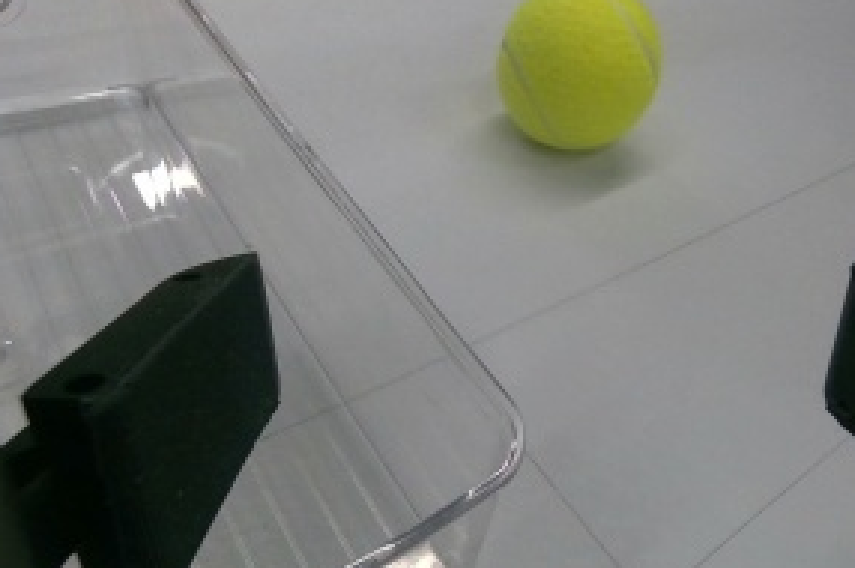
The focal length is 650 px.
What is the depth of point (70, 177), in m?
0.227
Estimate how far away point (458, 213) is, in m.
0.246
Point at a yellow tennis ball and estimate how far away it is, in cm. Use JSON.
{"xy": [578, 58], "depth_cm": 24.1}
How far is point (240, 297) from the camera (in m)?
0.086
